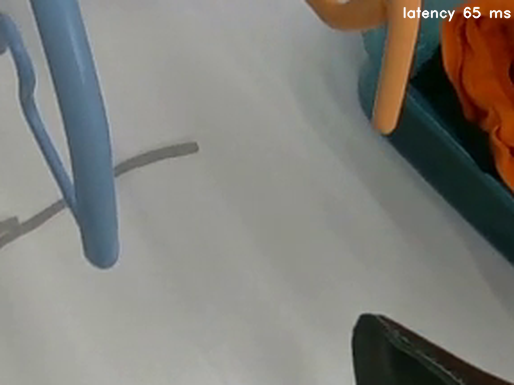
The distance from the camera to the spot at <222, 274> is 0.55 meters.
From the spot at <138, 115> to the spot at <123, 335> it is 0.19 meters.
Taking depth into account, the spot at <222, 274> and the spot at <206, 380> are 0.08 meters apart.
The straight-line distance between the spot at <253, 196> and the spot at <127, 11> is 0.20 meters.
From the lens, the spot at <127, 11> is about 0.62 meters away.
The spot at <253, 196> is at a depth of 0.59 meters.
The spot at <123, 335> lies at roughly 0.50 meters from the camera.
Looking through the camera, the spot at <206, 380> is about 0.51 meters away.
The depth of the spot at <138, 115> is 0.58 meters.
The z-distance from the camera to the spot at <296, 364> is 0.54 meters.
